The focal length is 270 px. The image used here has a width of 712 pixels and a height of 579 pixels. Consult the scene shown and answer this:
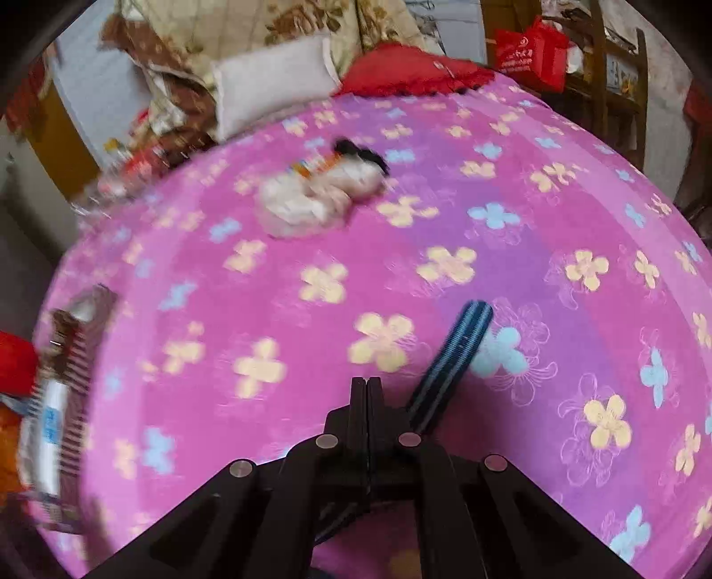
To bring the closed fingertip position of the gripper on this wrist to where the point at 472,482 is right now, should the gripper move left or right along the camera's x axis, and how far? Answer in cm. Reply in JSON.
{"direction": "right", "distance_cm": 3.0}

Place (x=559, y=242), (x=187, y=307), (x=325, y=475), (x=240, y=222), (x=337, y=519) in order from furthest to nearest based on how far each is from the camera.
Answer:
(x=240, y=222), (x=187, y=307), (x=559, y=242), (x=337, y=519), (x=325, y=475)

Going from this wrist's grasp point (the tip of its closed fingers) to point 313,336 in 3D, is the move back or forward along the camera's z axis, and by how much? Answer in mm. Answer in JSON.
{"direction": "forward", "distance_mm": 47}

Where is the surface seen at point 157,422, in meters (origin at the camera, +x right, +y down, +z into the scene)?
(-0.162, 0.085, 0.165)

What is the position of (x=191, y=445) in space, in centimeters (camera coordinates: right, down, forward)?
(-11.7, 9.0, 15.0)

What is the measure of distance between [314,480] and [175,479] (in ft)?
0.524

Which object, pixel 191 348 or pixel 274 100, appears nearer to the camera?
pixel 191 348

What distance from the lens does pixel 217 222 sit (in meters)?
0.292

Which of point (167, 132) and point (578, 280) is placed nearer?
point (578, 280)

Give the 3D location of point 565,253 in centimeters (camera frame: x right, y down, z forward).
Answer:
(16.3, -4.9, 16.7)

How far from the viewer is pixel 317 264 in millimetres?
210

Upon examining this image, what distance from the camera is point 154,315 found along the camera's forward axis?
0.230 m

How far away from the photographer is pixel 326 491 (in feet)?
0.209

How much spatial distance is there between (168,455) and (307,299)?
0.534ft

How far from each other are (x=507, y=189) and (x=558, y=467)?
238mm

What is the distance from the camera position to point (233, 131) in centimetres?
63.3

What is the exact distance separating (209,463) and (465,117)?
526 millimetres

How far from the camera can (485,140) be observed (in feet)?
0.912

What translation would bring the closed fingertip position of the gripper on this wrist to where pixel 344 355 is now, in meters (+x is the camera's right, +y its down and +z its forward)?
(-0.010, -0.012, 0.036)

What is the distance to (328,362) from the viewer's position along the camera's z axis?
16.5cm

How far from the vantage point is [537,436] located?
0.113m

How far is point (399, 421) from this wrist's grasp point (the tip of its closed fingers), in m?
0.043

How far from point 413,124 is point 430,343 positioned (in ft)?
1.162

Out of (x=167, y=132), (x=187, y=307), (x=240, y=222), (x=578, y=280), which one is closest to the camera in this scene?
(x=578, y=280)

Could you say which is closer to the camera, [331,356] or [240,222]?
[331,356]

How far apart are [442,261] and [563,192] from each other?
177 millimetres

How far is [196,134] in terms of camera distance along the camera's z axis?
0.600m
